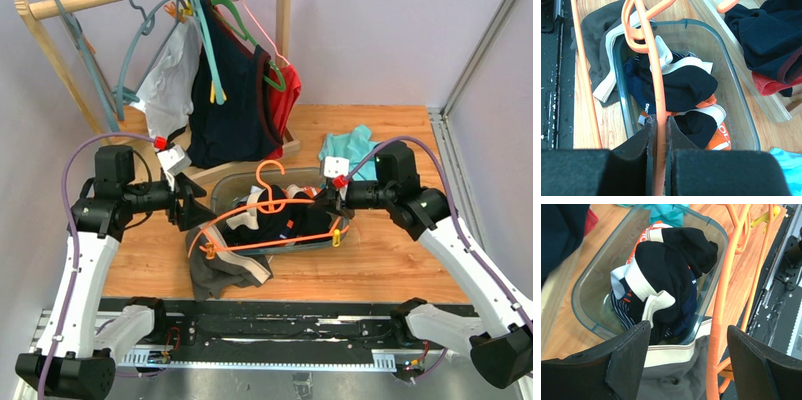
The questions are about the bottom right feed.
### Left or right of the gripper: the grey-brown brief @ (675, 384)?
1. left
2. right
1

### How far ahead of your fingertips is the grey-brown brief @ (675, 384), counting only the way the gripper faces?
1. 1.6 cm
2. 3.4 cm
1

